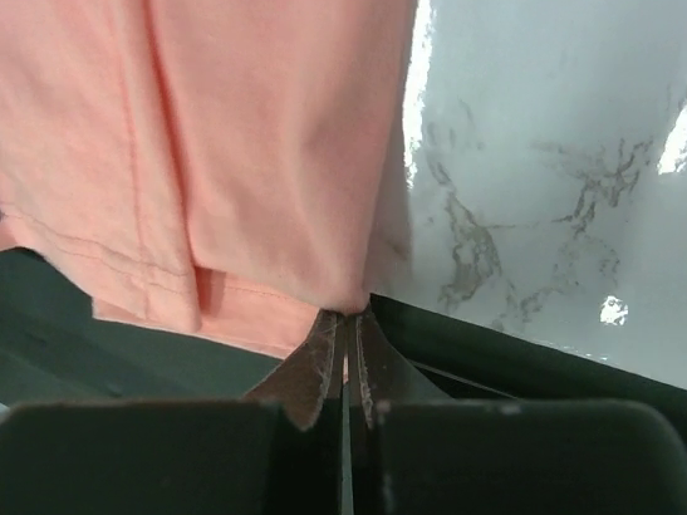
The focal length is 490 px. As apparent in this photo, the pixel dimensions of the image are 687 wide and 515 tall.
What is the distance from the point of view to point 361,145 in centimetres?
12.4

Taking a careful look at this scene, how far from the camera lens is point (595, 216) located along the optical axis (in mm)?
111

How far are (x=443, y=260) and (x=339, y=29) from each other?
0.06 metres

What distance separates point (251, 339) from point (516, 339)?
0.290 ft

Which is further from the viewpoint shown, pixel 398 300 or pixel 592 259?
pixel 398 300

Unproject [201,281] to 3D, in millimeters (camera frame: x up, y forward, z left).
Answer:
(-8, 172, 49)

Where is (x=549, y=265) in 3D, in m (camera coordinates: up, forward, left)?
(-0.002, 0.120, -0.051)

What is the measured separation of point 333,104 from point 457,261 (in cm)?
5.2

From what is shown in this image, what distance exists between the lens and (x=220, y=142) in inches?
5.60

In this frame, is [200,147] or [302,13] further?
[200,147]

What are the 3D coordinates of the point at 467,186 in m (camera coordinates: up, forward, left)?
(0.018, 0.121, -0.031)

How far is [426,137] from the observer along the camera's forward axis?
121 mm

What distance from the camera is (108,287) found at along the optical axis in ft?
0.61

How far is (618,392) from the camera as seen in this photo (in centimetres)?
12.6

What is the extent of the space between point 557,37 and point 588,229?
0.142 ft

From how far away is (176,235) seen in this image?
15.9 centimetres

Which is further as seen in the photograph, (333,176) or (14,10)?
(14,10)

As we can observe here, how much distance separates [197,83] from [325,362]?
89mm

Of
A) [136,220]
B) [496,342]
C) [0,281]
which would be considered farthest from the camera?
[0,281]

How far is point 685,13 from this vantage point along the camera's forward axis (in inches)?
3.49

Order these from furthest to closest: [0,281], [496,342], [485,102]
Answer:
[0,281]
[496,342]
[485,102]

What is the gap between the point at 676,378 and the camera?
0.12m
